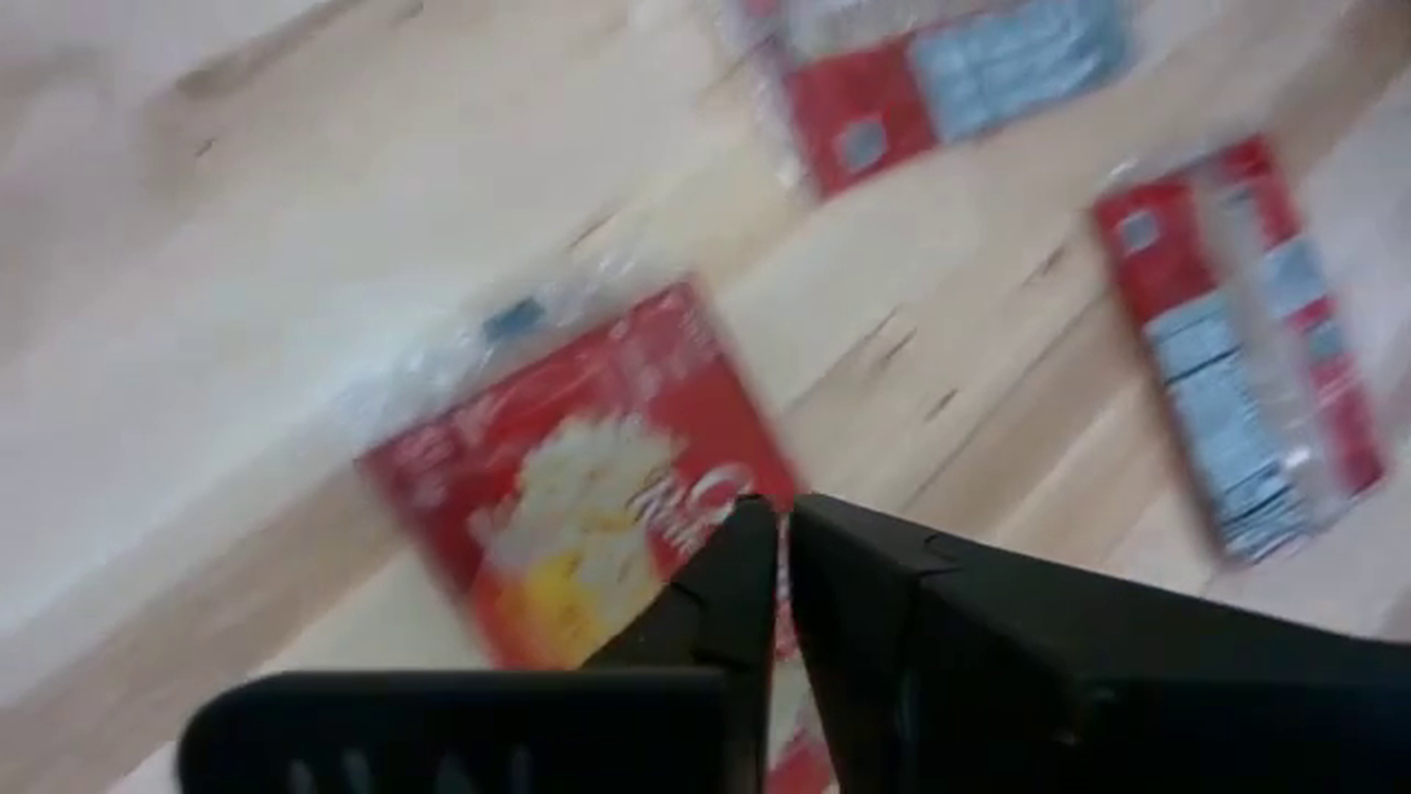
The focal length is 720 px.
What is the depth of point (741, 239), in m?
0.257
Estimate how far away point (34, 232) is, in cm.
18.1
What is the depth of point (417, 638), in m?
0.209
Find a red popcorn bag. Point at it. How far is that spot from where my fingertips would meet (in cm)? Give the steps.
Where the fingertips would meet: at (778, 528), depth ~ 11.0 cm
Red popcorn bag: at (1218, 267), depth ~ 31.2 cm
Ahead = object depth - fingertip depth = 31.2 - 11.0 = 20.2 cm
Right of the fingertips ~ 21.3 cm
Down from the fingertips ~ -7.9 cm
Distance = sqrt(ahead**2 + right**2 + down**2) = sqrt(20.2**2 + 21.3**2 + (-7.9)**2) = 30.4 cm
